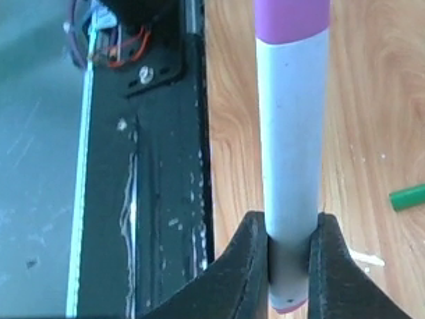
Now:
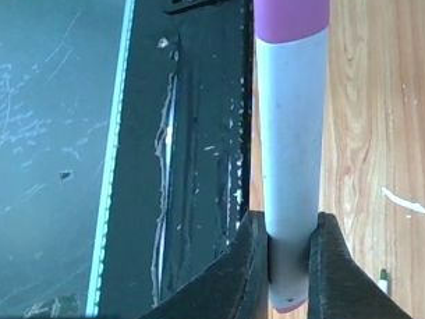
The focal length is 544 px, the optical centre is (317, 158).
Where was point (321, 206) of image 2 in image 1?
hidden
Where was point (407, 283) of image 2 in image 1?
out of view
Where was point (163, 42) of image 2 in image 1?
[122, 124]
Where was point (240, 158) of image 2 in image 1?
[203, 229]
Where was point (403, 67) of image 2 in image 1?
[349, 129]
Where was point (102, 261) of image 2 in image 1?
out of view
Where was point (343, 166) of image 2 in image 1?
hidden
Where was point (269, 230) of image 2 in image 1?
on the gripper
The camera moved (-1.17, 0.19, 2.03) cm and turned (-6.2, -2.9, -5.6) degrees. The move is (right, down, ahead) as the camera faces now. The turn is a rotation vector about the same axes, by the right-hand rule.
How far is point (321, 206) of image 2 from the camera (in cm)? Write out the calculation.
Match in image 1: hidden, so can't triangulate
Depth by eye ~ 36.5 cm
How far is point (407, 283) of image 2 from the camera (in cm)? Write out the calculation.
Match in image 1: out of view, so can't triangulate
Depth by eye ~ 32.5 cm
